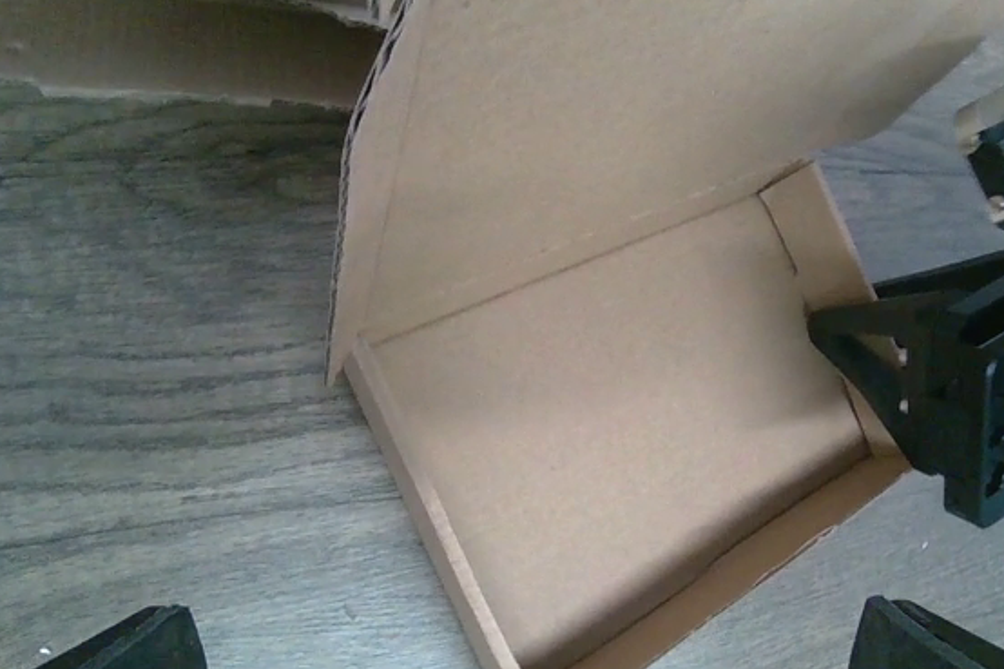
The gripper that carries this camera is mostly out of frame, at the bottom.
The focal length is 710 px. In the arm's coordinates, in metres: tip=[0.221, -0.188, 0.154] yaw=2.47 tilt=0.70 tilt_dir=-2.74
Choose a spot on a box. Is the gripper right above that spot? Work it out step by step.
Box: pixel (595, 240)
Going straight down, the gripper lands at: (359, 567)
Gap right in the image ~ 0.073 m
Gap up in the image ~ 0.110 m
Image right, in the arm's axes = (cos(yaw), sin(yaw)) = (cos(2.47), sin(2.47)) = (-0.783, 0.622)
Image up, in the arm's axes = (-sin(yaw), cos(yaw)) = (-0.622, -0.783)
Move = gap right * image right + gap up * image up = 0.073 * (-0.783, 0.622) + 0.110 * (-0.622, -0.783) = (-0.126, -0.041) m
Target = tip + move = (0.221, -0.188) + (-0.126, -0.041) = (0.095, -0.229) m
Distance to move = sqrt((-0.126)**2 + (-0.041)**2) = 0.133 m
Lined up (within 0.02 m)? 0.133 >= 0.02, so no
